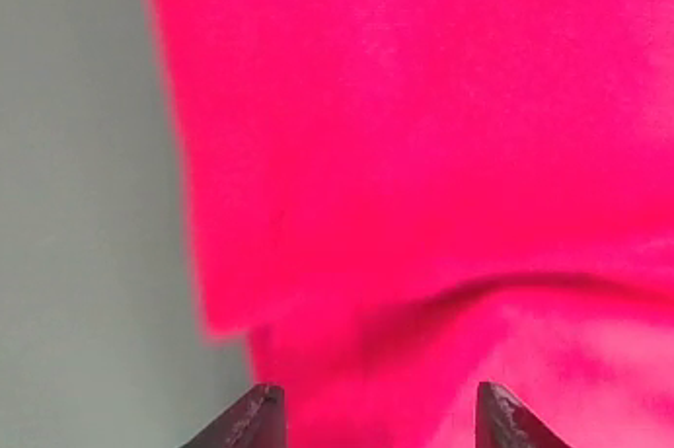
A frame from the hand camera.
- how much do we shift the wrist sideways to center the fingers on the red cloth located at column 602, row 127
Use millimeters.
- 48 millimeters right
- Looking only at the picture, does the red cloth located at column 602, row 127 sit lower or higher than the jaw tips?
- higher
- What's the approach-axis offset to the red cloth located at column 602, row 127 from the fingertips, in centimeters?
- 5.3 centimeters
